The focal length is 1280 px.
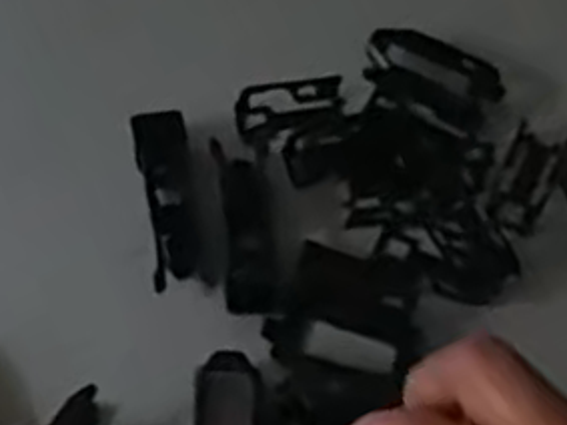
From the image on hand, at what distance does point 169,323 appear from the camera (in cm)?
42.3

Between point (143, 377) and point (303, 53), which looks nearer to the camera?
point (143, 377)

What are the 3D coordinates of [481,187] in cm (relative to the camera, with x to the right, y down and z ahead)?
(6.9, -0.9, 46.1)

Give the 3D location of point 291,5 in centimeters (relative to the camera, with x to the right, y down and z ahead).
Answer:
(0.3, -7.9, 48.8)

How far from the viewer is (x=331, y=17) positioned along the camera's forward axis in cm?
48.5

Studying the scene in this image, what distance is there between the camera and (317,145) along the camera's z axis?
1.526 feet

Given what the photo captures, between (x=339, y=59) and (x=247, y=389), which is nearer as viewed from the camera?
(x=247, y=389)

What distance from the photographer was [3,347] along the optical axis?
16.63 inches

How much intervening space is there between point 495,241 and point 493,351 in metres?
0.091

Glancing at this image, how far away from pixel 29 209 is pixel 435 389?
0.160 metres

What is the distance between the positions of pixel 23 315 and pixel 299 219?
100 millimetres

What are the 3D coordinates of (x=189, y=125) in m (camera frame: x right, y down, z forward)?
(-0.033, -0.031, 0.458)

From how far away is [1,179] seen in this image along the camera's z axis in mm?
451

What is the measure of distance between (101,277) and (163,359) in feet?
0.121

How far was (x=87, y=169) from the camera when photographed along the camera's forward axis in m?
0.450

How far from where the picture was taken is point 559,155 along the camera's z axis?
0.468 m

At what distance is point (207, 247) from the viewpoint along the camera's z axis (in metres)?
0.438

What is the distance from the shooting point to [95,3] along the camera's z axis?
18.97 inches

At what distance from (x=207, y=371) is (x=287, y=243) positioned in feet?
0.179

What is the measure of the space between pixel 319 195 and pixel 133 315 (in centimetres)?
8.0

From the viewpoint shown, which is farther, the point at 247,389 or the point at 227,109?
the point at 227,109
